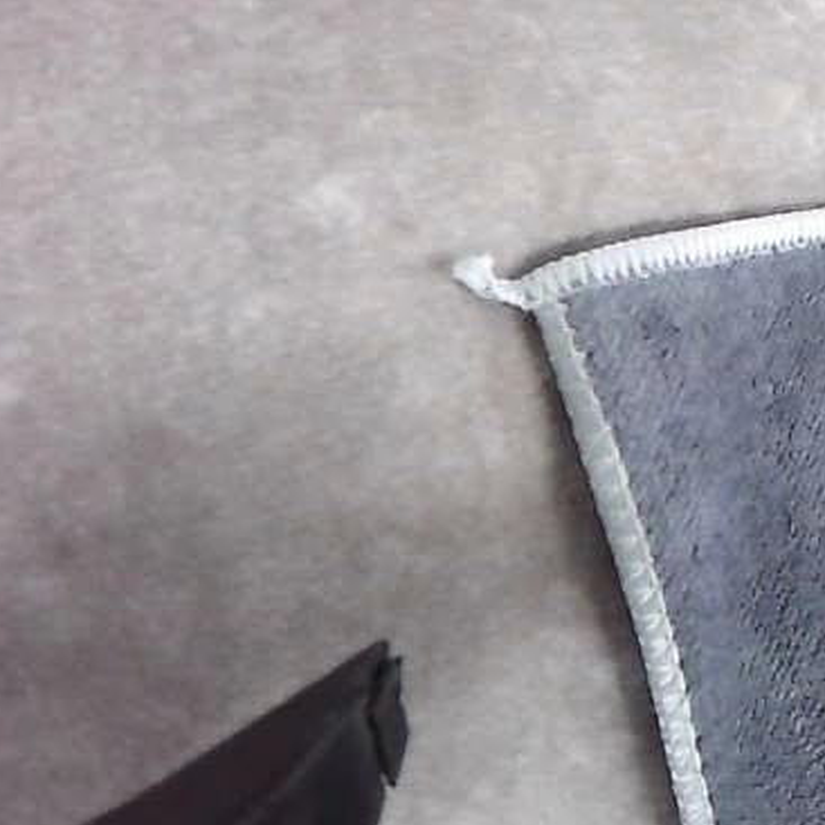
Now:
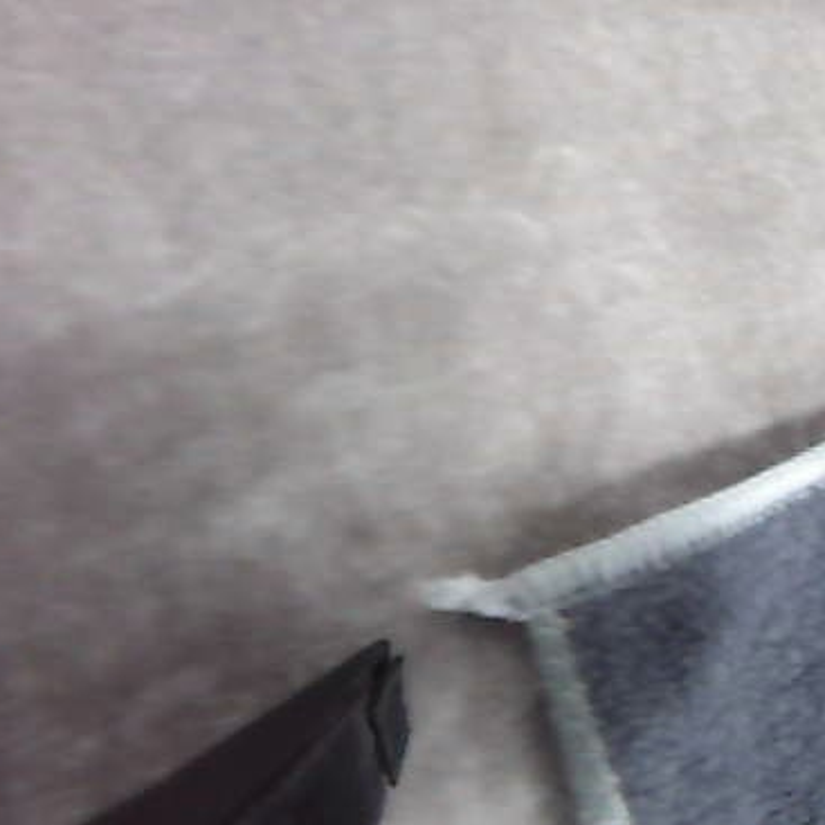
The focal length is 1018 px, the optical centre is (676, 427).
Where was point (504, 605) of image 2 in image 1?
[518, 296]
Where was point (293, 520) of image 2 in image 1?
[348, 207]
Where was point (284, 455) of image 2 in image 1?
[341, 160]
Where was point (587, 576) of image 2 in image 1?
[582, 273]
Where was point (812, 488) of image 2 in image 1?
[773, 249]
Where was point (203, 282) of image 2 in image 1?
[282, 30]
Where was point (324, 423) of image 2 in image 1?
[371, 143]
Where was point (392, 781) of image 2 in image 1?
on the gripper
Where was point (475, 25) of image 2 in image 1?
out of view
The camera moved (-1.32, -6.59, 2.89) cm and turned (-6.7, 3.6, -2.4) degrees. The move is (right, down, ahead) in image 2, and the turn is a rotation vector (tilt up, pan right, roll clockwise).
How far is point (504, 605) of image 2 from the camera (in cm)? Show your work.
In image 1: (518, 296)
Lens distortion: small
Corrected for the turn = (518, 296) rotated by (6.7, -3.6, 2.4) degrees = (456, 162)
Parallax in y = 162 - 605 = -443 px
Pixels from centre = 162 - 427 = -265 px
Depth = (focal length * move down - pixels from centre * move ahead) / parallax = (1018 * (-6.59) - (-265) * 2.89) / (-443) = (-6708.62 - (-765.85)) / (-443) = -5942.77 / (-443) = 13.4 cm
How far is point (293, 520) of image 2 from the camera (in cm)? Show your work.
In image 1: (348, 207)
Lens distortion: small
Corrected for the turn = (348, 207) rotated by (6.7, -3.6, 2.4) degrees = (276, 56)
Parallax in y = 56 - 520 = -464 px
Pixels from centre = 56 - 427 = -371 px
Depth = (focal length * move down - pixels from centre * move ahead) / parallax = (1018 * (-6.59) - (-371) * 2.89) / (-464) = (-6708.62 - (-1072.19)) / (-464) = -5636.43 / (-464) = 12.1 cm
